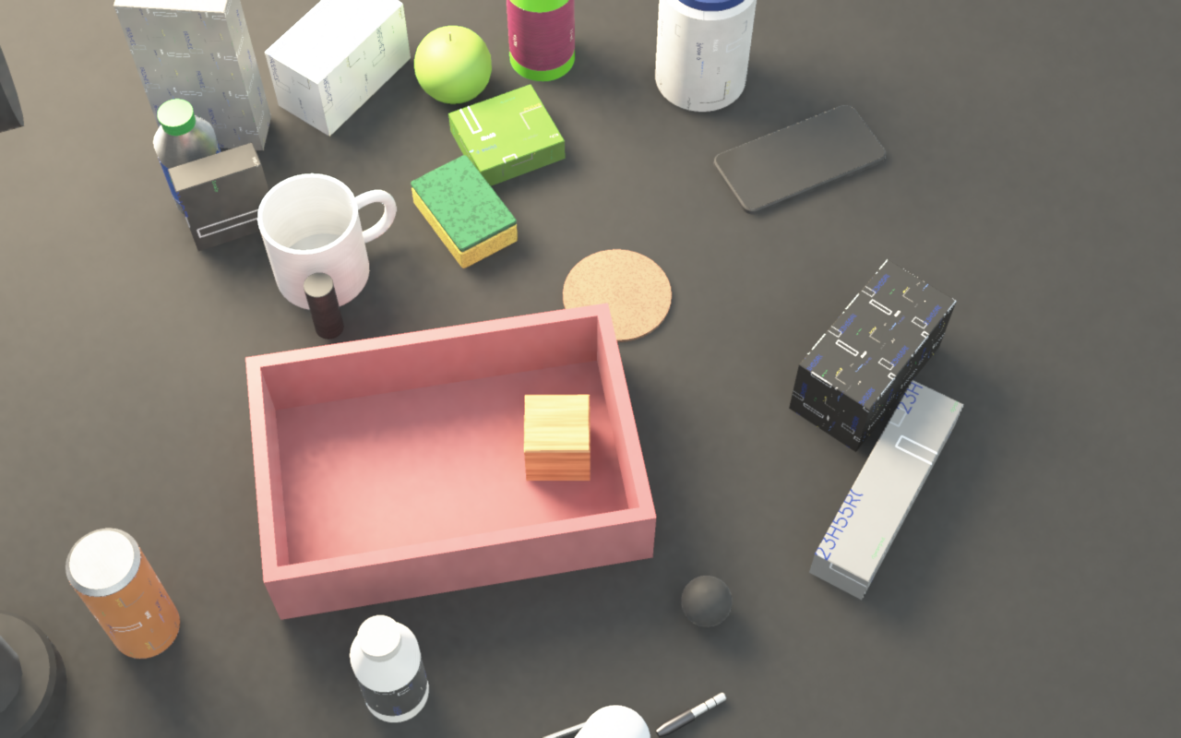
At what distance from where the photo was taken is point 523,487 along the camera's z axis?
1286 millimetres

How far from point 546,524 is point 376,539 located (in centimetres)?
15.8

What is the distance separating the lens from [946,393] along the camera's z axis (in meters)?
1.336

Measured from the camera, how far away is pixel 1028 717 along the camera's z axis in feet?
3.904

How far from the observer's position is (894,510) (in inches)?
48.70

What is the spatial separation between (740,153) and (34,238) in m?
0.654

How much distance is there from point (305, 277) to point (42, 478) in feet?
0.899

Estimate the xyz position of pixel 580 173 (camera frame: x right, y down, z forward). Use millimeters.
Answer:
(-9, -183, 1456)

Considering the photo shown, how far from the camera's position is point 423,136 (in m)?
1.478

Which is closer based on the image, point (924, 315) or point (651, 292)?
point (924, 315)

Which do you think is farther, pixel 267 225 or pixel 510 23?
pixel 510 23

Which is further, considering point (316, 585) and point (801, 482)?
point (801, 482)

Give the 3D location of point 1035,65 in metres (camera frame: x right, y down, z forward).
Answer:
(0.437, -0.297, 1.525)

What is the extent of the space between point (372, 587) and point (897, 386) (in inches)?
18.07

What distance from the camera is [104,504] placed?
4.200ft

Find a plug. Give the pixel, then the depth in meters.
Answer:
[687,716], 1.180 meters

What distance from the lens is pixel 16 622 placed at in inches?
46.86

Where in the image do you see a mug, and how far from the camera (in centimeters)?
[316,225], 140.4 centimeters

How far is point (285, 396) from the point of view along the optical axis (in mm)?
1306
